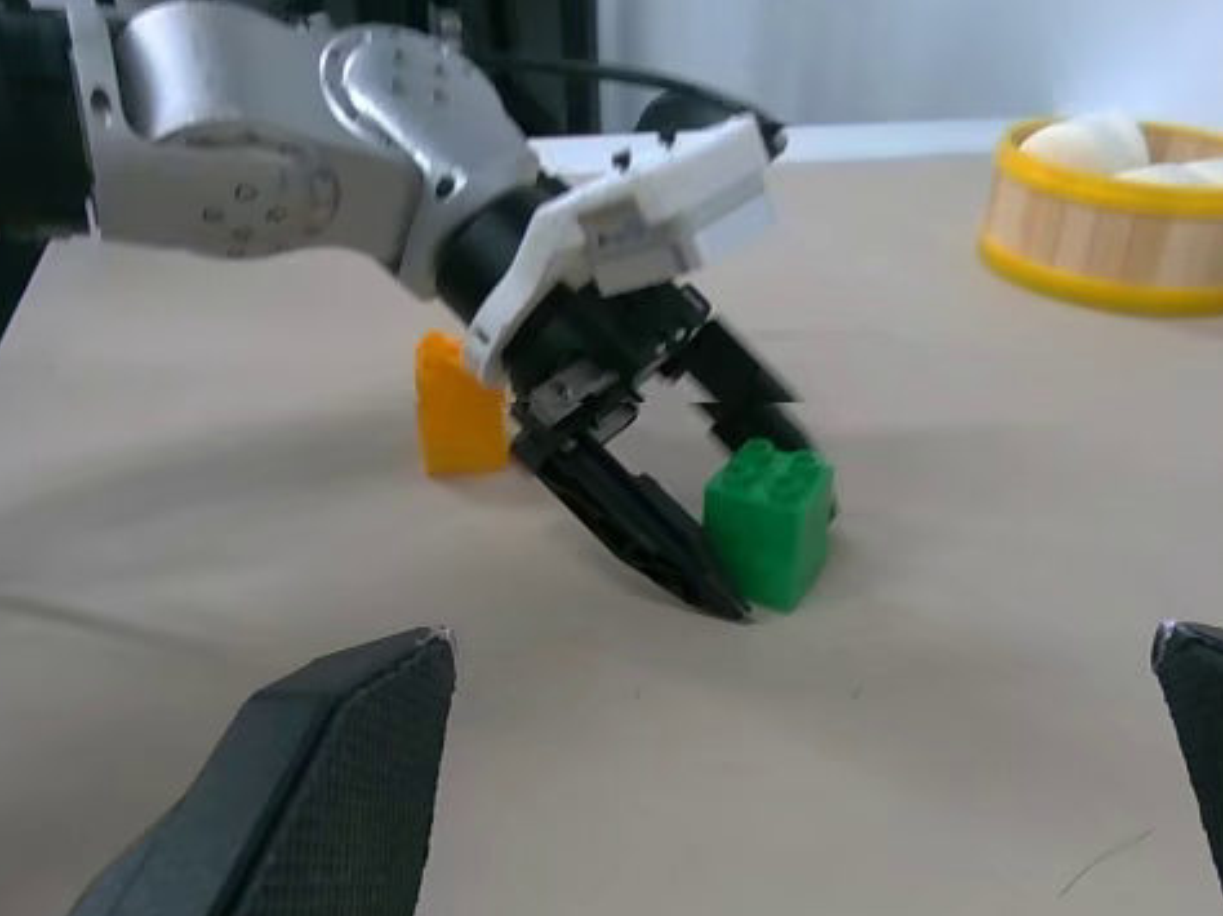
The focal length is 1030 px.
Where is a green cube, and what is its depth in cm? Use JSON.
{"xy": [765, 496], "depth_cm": 28.7}
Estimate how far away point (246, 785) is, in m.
0.066
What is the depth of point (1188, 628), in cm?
9.6
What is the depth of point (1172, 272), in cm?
51.2
